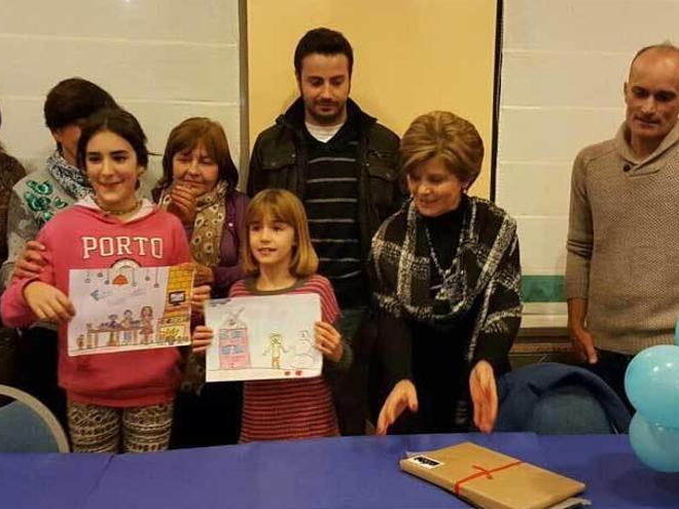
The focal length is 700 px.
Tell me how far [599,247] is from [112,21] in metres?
2.27

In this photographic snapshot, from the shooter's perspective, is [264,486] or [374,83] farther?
[374,83]

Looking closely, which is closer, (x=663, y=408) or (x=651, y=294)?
(x=663, y=408)

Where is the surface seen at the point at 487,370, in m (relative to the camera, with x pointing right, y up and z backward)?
(0.43, -0.34, -2.08)

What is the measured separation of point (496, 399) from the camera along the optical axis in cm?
204

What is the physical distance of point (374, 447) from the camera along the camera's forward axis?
1.89 meters

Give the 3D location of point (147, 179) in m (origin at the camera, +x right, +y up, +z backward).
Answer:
(-0.86, 0.33, -3.09)

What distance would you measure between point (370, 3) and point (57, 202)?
166 centimetres

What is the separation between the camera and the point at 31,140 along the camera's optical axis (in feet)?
10.1

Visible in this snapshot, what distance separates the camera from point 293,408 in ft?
7.39

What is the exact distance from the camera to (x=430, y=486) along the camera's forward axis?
1.70 metres

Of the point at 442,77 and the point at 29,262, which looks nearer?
the point at 29,262

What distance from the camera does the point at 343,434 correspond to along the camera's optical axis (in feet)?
9.12

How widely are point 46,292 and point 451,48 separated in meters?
2.14

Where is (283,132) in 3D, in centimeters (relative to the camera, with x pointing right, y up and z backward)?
(-23, 50, -287)

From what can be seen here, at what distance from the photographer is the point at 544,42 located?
11.2 ft

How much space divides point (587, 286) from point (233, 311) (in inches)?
63.6

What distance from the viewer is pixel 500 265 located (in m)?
2.26

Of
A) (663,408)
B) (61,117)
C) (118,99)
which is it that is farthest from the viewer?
(118,99)

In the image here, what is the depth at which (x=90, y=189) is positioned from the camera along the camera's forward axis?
2.50 metres

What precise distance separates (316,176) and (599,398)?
1300mm

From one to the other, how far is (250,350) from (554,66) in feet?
7.33

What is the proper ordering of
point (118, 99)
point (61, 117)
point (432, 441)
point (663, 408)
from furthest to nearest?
point (118, 99) → point (61, 117) → point (432, 441) → point (663, 408)
